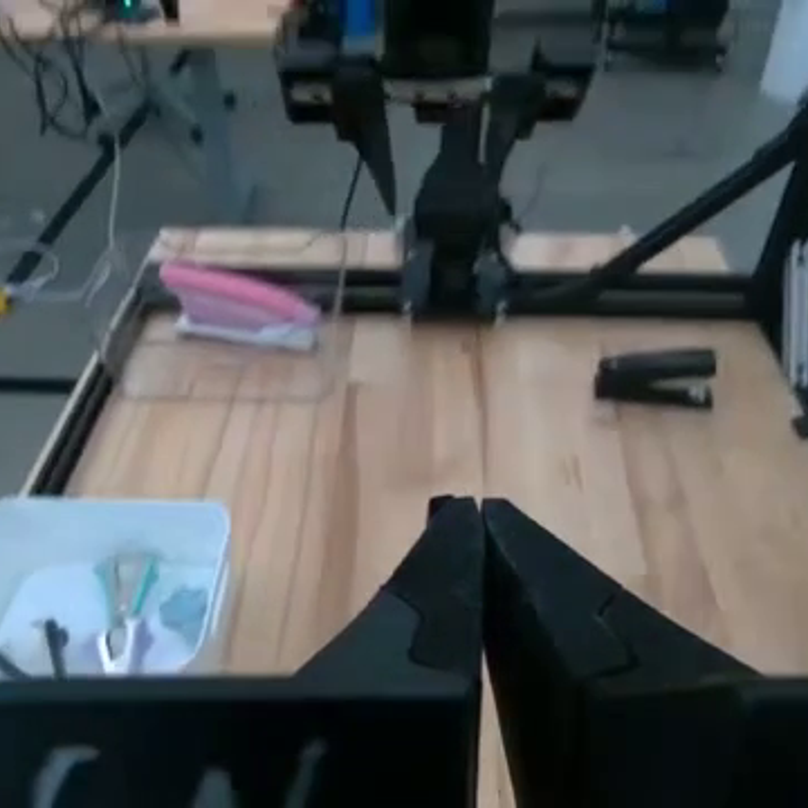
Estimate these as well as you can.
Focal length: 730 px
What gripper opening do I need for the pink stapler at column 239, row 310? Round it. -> ~0.07 m.
